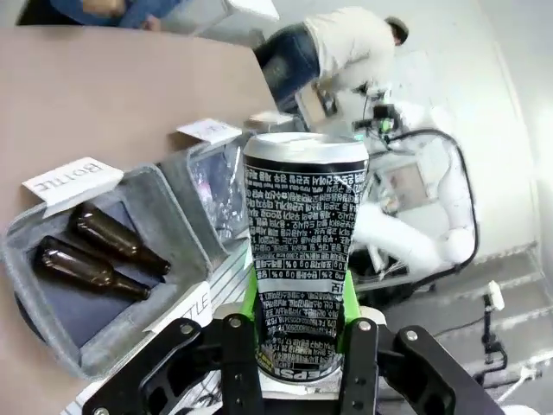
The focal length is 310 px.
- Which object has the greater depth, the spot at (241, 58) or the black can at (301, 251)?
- the spot at (241, 58)
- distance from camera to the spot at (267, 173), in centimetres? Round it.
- 10 centimetres
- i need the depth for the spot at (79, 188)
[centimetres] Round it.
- 36 centimetres
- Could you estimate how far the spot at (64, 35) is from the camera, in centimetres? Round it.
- 44 centimetres
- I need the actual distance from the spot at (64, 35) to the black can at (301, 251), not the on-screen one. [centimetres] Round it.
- 64 centimetres
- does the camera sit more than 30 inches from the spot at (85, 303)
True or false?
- false
